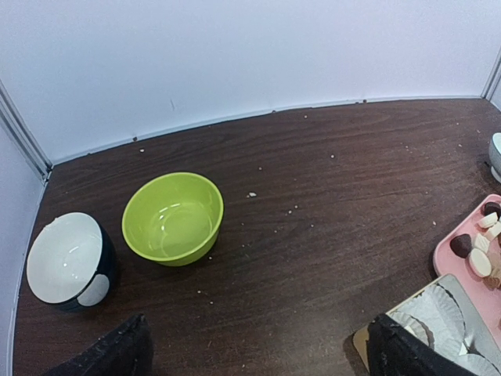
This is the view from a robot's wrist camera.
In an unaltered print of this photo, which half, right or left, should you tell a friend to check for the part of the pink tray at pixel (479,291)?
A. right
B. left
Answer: A
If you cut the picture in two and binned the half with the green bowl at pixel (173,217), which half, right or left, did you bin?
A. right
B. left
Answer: B
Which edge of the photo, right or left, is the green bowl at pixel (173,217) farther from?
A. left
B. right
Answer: B
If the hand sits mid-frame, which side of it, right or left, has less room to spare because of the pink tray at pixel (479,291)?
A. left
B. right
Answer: B
